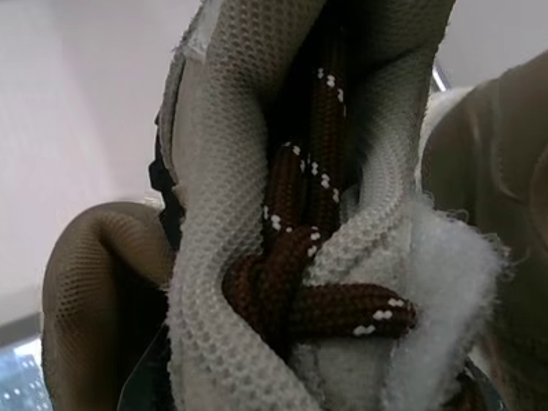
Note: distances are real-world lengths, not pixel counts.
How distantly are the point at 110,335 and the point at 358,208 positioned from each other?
5.1 centimetres

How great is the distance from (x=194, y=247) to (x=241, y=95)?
2.0 cm

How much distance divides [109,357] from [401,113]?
0.063m

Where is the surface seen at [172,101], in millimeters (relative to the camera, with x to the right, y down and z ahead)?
(-15, -15, 79)

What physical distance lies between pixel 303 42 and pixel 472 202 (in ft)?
0.355

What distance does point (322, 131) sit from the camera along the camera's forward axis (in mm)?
68

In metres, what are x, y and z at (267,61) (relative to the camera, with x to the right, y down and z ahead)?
(-0.001, -0.017, 0.066)

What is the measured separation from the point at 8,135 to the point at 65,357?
2.994ft

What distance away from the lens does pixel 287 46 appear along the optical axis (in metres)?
0.065

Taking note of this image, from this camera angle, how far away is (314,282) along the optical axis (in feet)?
0.201

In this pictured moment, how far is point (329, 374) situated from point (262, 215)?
20mm

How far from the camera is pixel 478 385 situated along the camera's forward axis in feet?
0.210

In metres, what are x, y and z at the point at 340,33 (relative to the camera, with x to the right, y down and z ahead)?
(0.009, -0.022, 0.071)

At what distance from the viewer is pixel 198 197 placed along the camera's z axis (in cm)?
6.4

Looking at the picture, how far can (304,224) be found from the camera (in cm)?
6.5

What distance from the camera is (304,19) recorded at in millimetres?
65

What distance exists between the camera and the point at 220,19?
0.065m

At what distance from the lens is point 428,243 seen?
0.211 feet
